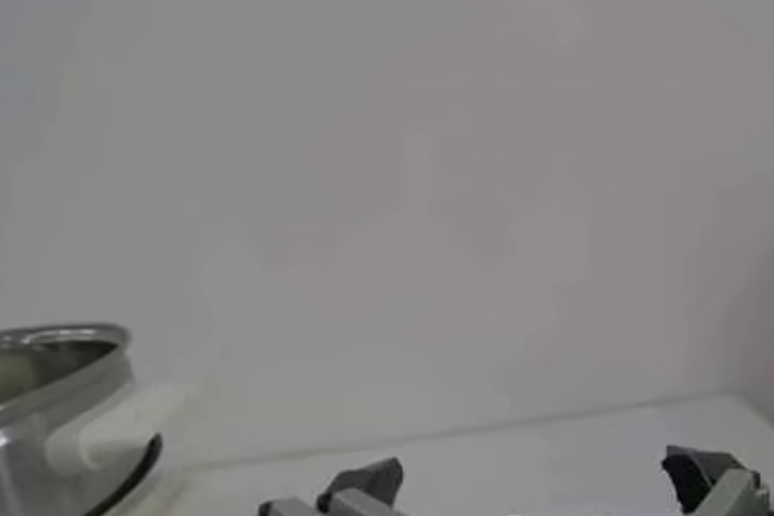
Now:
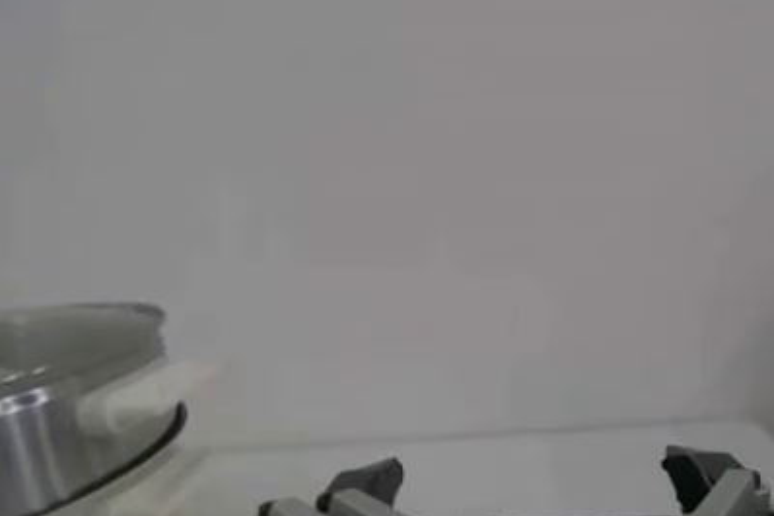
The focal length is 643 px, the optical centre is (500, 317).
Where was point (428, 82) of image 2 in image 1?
[389, 70]
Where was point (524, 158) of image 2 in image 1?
[492, 145]
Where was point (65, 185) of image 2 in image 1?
out of view
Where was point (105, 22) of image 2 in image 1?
[28, 16]
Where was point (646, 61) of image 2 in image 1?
[612, 40]
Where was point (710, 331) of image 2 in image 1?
[688, 311]
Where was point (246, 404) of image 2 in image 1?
[214, 419]
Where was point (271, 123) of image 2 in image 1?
[222, 120]
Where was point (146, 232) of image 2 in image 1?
[92, 244]
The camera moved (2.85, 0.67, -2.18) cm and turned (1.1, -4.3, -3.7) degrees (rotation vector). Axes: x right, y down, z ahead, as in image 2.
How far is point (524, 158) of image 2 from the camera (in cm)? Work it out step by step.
Same point in image 1: (492, 145)
Lens distortion: small
Without the rotation = (492, 145) rotated by (-1.1, 4.3, 3.7) degrees = (551, 159)
Parallax in x = 551 - 524 = 27 px
Pixels from centre = 551 - 500 = 51 px
Depth = (focal length * move right - pixels from centre * move ahead) / parallax = (643 * 2.85 - 51 * (-2.18)) / 27 = (1832.55 - (-111.18)) / 27 = 1943.73 / 27 = 72.0 cm
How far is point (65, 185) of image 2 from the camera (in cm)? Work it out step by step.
Same point in image 1: out of view, so can't triangulate
Depth ≈ 69.4 cm
